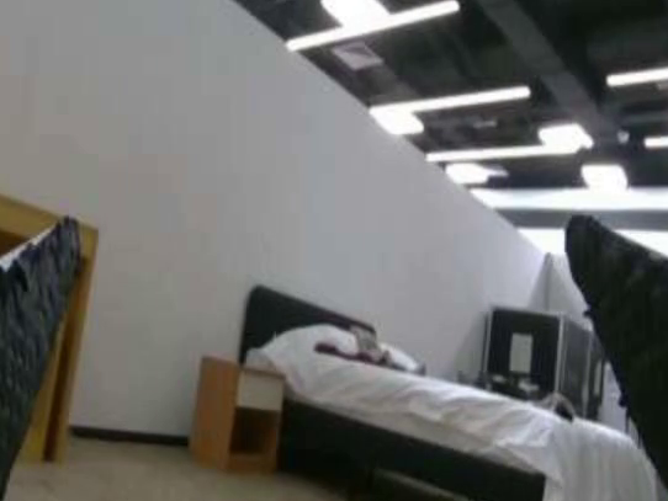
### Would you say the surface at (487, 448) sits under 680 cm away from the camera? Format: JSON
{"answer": true}

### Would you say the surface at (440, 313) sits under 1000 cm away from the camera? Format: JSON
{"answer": true}

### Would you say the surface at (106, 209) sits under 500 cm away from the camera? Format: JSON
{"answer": true}

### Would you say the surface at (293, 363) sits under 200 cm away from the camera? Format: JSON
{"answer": false}

